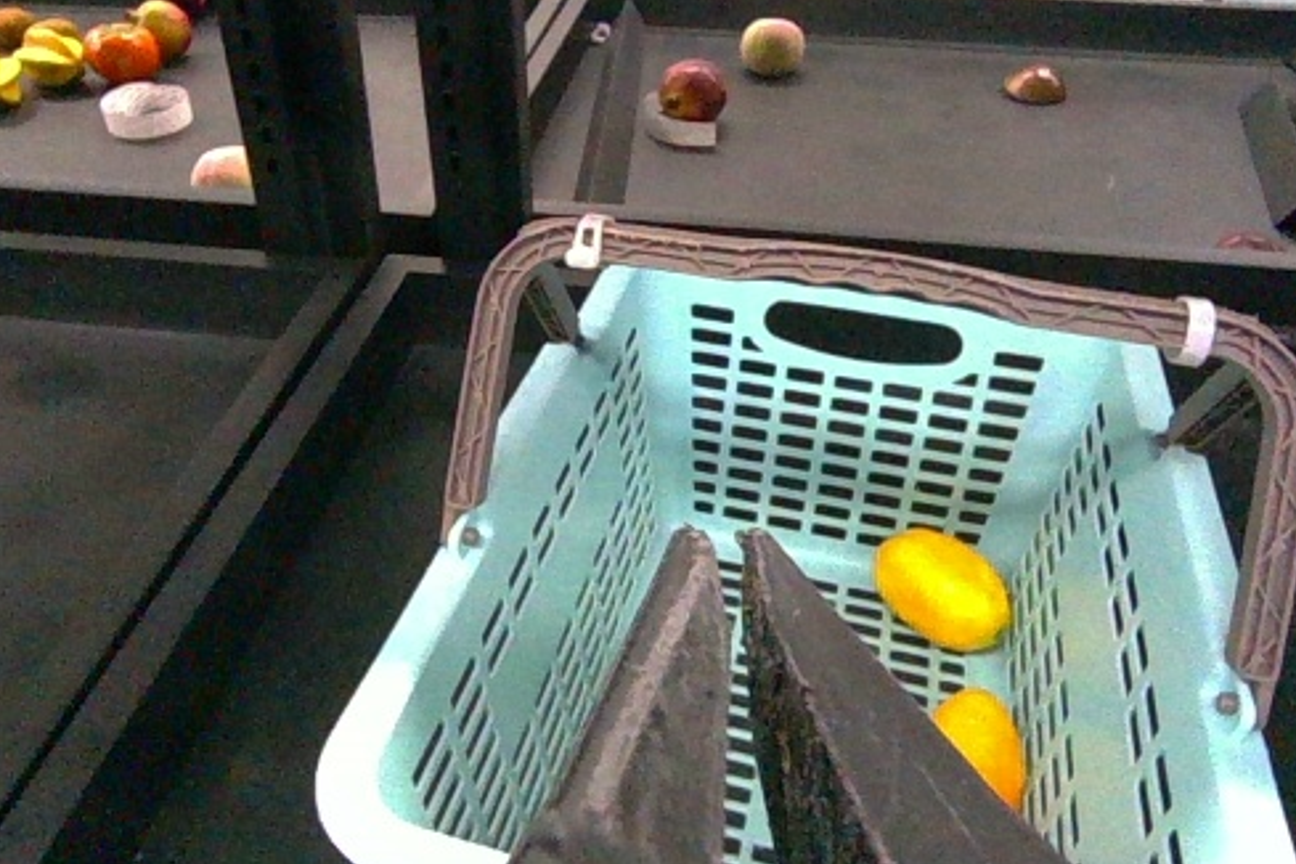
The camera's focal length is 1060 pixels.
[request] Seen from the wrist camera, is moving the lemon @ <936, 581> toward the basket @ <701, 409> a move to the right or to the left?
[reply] left
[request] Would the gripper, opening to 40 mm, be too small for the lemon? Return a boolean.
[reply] true
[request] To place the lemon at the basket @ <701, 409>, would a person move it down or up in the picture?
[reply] up
